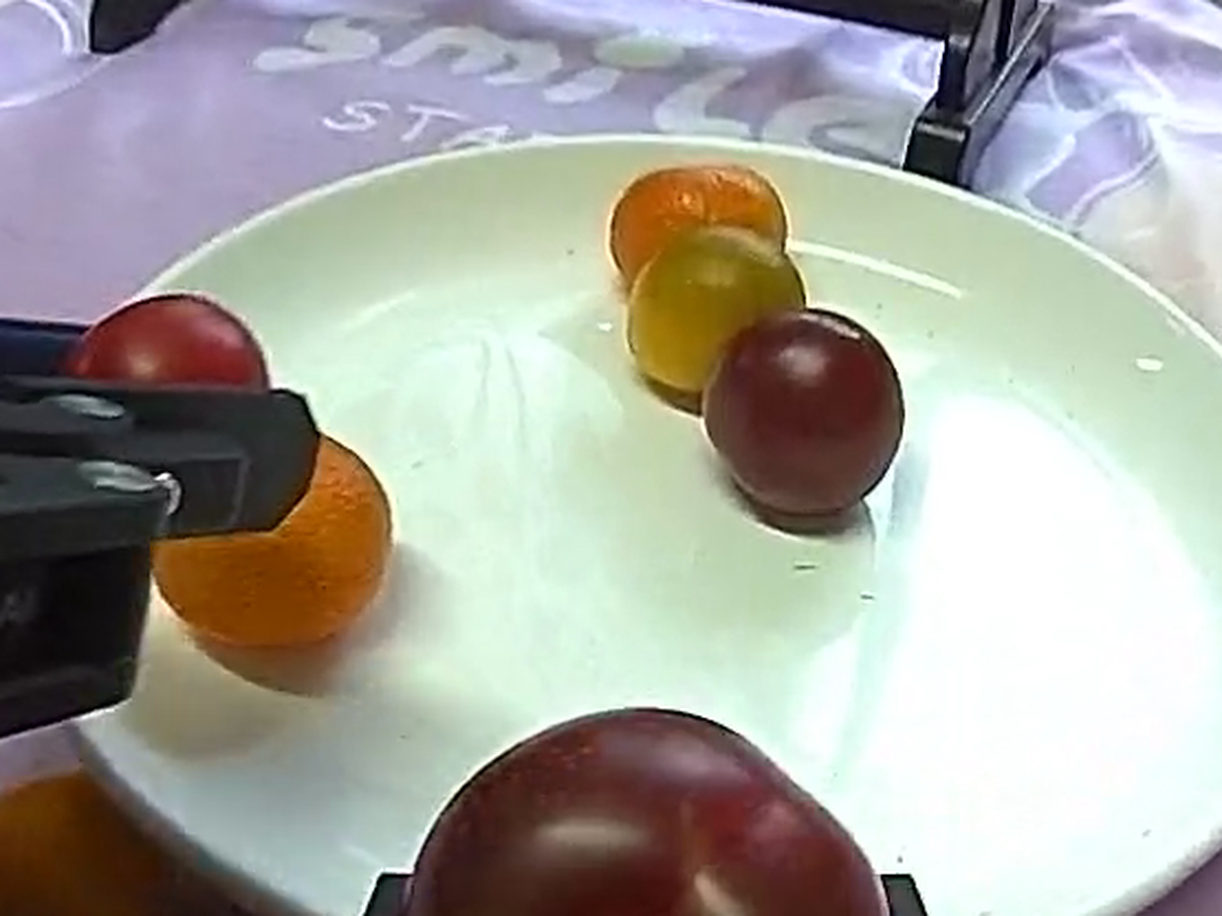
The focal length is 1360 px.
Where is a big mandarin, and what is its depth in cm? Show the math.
Pixel: (293, 586)
Opposite edges: (187, 627), (388, 500)
Span in pixels = √((388 − 187)² + (627 − 500)²) = 238 px
Real span ≈ 4.2 cm
Depth = focal length × real span ÷ span in pixels = 1360 × 4.2 ÷ 238 = 24.0 cm
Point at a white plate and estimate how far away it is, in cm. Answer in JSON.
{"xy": [1053, 666], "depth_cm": 25.0}
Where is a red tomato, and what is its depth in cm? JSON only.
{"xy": [172, 337], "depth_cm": 17.0}
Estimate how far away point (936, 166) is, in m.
0.395
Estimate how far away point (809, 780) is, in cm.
23.1
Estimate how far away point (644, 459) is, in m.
0.294
